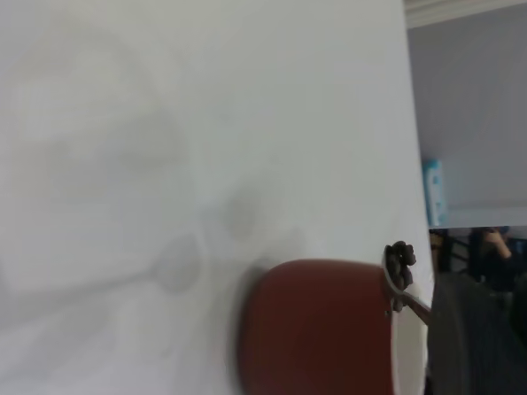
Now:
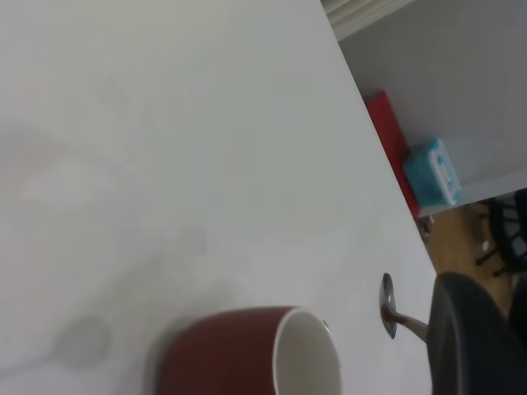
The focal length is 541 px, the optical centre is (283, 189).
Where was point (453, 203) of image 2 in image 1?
[437, 224]
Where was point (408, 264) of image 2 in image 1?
[418, 267]
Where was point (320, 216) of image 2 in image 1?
[369, 195]
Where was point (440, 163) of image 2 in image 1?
[435, 183]
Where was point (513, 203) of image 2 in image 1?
[466, 241]
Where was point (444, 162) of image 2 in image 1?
[438, 183]
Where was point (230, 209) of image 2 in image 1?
[311, 159]
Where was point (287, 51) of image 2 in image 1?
[368, 22]
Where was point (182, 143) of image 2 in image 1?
[287, 77]
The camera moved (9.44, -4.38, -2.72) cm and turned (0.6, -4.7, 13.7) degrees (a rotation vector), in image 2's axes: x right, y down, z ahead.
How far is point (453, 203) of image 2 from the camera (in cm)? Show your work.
Same point in image 1: (437, 224)
Lens distortion: small
Without the rotation = (437, 224) rotated by (-0.6, 4.7, -13.7) degrees = (491, 187)
Parallax in x = 491 - 453 = 38 px
Pixels from centre = 491 - 283 = 208 px
Depth = (focal length * move right - pixels from centre * move ahead) / parallax = (541 * 9.44 - 208 * (-2.72)) / 38 = (5107.04 - (-565.76)) / 38 = 5672.8 / 38 = 149.3 cm
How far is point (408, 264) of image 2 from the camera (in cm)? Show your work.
Same point in image 1: (418, 267)
Lens distortion: small
Without the rotation = (418, 267) rotated by (-0.6, 4.7, -13.7) degrees = (482, 234)
Parallax in x = 482 - 408 = 74 px
Pixels from centre = 482 - 283 = 199 px
Depth = (focal length * move right - pixels from centre * move ahead) / parallax = (541 * 9.44 - 199 * (-2.72)) / 74 = (5107.04 - (-541.28)) / 74 = 5648.32 / 74 = 76.3 cm
